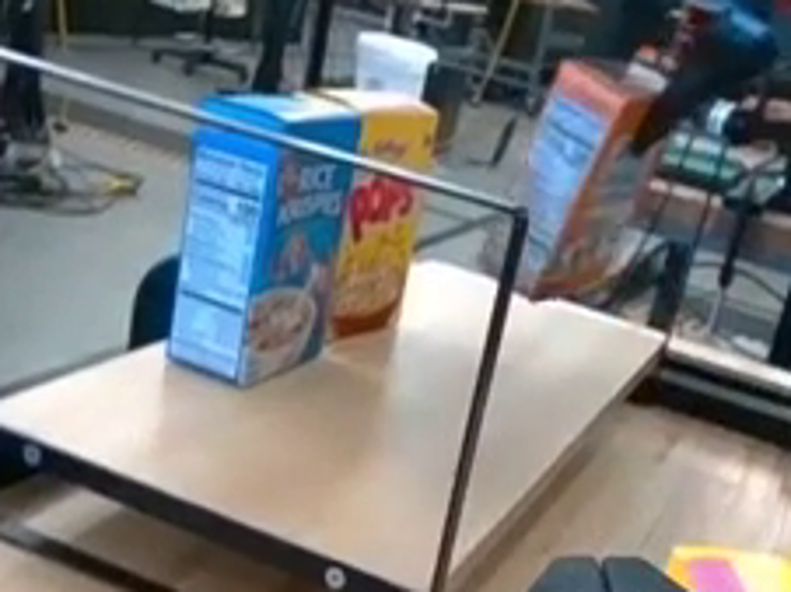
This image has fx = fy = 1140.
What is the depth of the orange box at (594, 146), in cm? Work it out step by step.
Real span: about 12.6 cm
Edges: (582, 293), (602, 66)
Span in pixels = sqrt((602 - 582)^2 + (293 - 66)^2) = 228 px
Distance from the camera = focal length * real span / span in pixels = 1140 * 12.6 / 228 = 63.0 cm
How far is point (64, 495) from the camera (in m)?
0.472
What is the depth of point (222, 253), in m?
0.492
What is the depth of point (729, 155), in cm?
183.0
